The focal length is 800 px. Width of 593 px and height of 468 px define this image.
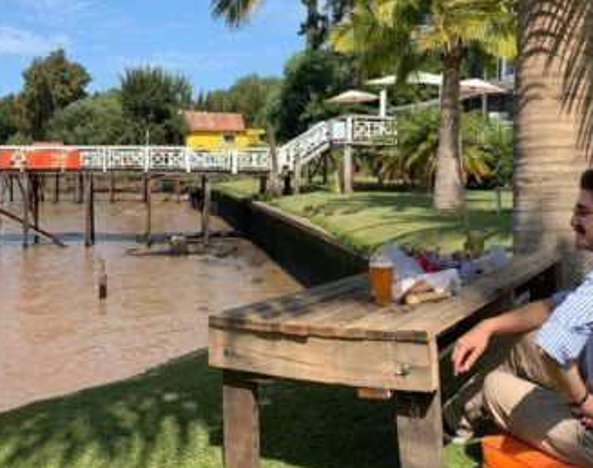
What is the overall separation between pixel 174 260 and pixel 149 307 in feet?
25.3

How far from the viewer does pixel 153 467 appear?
375 centimetres

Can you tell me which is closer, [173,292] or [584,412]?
[584,412]

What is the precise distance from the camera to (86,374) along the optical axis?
10878 millimetres

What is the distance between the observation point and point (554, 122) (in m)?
4.94

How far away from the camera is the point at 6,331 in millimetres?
14188

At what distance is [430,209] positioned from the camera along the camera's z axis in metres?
18.1

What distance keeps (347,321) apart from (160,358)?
9080 millimetres

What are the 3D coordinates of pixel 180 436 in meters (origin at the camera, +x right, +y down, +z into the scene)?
(-0.57, 1.00, 4.14)

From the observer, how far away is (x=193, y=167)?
31077 mm

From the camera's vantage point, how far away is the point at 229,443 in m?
3.42

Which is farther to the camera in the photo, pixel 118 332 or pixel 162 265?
pixel 162 265

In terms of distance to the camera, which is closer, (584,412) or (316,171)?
(584,412)

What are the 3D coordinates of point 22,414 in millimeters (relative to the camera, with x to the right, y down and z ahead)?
(-1690, 1107, 5205)

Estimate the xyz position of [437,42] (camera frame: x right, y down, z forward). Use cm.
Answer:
(300, -406, 1664)

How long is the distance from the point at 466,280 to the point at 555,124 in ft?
5.25

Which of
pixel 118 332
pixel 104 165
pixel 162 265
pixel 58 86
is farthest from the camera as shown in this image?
pixel 58 86

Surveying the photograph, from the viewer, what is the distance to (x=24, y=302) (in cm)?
1722

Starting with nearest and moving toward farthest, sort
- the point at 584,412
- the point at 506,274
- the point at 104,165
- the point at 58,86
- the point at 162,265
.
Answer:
the point at 584,412
the point at 506,274
the point at 162,265
the point at 104,165
the point at 58,86

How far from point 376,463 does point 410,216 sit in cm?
1331

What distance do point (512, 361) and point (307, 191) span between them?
2801 centimetres

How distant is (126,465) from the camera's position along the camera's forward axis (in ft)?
12.6

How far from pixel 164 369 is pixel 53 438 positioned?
2.08 metres
